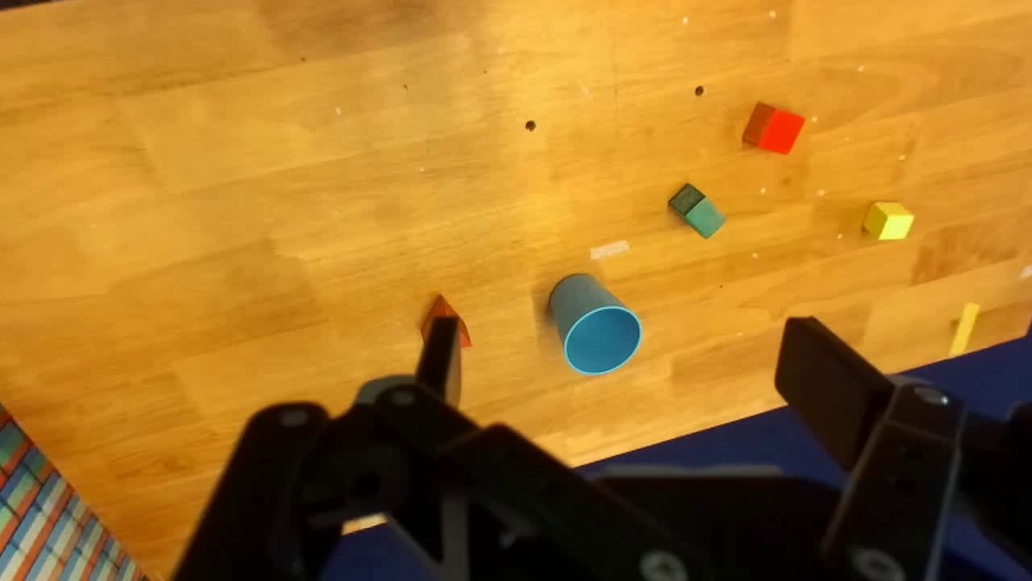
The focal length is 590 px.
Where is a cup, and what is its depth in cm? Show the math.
Pixel: (583, 302)
Edge pixels: (551, 294), (626, 362)
Span in pixels = sqrt((626 - 551)^2 + (362 - 294)^2) = 101 px
True span ≈ 10.4 cm
Depth = focal length * true span / span in pixels = 590 * 10.4 / 101 = 60.8 cm
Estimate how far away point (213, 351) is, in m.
0.589
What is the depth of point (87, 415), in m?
0.595
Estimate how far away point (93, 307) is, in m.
0.543
